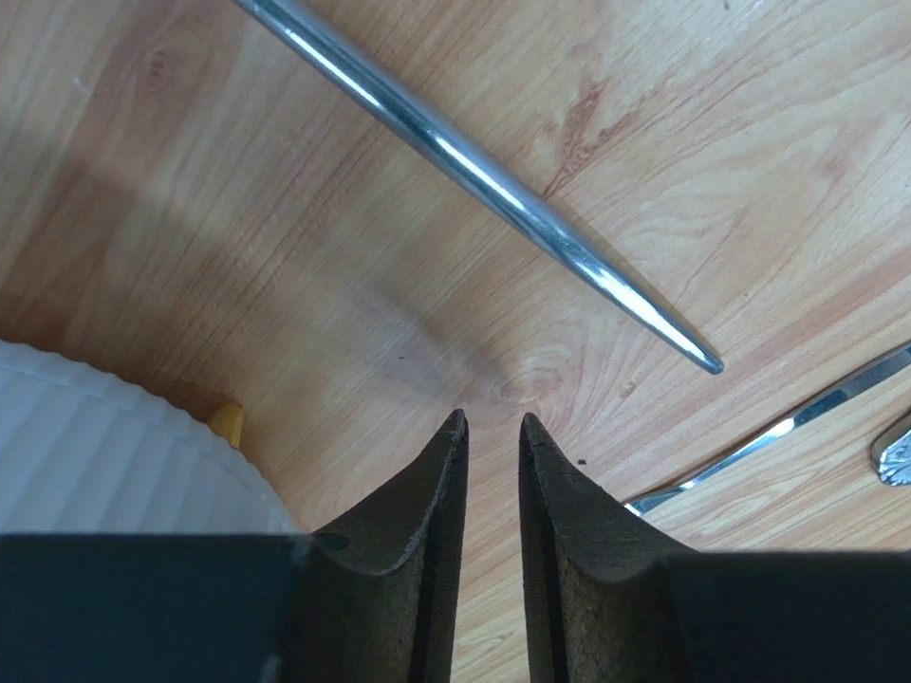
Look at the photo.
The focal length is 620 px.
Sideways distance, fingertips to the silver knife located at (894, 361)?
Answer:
10.4 centimetres right
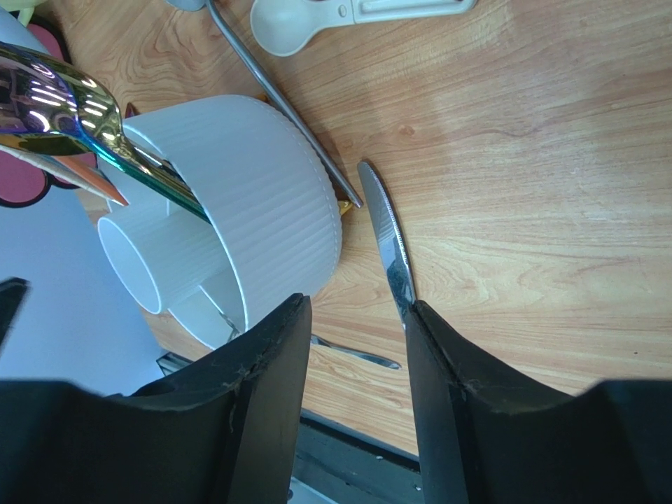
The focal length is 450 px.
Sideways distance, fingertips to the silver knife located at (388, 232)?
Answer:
1.8 centimetres right
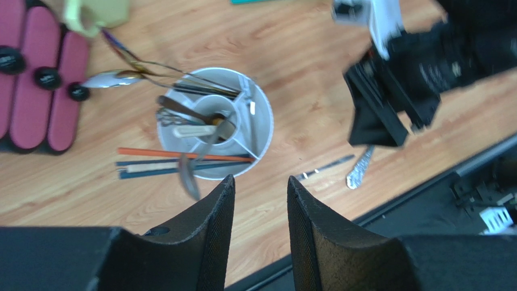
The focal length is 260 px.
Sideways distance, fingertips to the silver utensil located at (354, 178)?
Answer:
15.9 centimetres right
